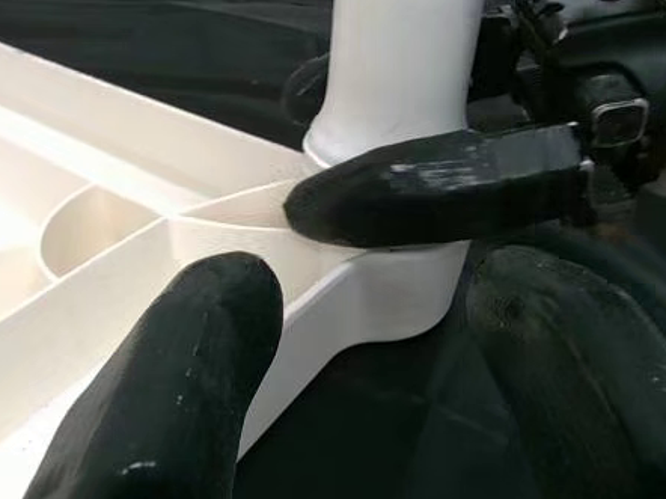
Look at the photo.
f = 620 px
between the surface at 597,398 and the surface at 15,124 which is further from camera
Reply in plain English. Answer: Comparing how far the surface at 597,398 and the surface at 15,124 are from the camera, the farther is the surface at 15,124.
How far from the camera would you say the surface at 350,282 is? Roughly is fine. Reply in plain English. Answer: The surface at 350,282 lies at roughly 17 cm from the camera.
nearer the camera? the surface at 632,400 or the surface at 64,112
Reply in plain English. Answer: Comparing the surface at 632,400 with the surface at 64,112, the nearer to the camera is the surface at 632,400.
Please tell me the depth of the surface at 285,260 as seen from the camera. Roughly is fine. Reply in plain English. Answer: The distance from the camera to the surface at 285,260 is 17 cm.
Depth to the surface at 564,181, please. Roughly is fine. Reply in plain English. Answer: Looking through the camera, the surface at 564,181 is about 14 cm away.
